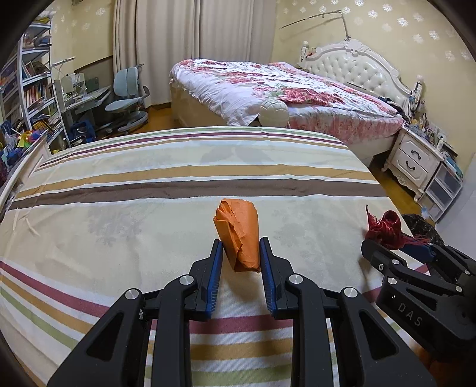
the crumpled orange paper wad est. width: 1.0 inches
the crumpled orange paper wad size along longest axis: 2.0 inches
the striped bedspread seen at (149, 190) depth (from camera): 7.6 inches
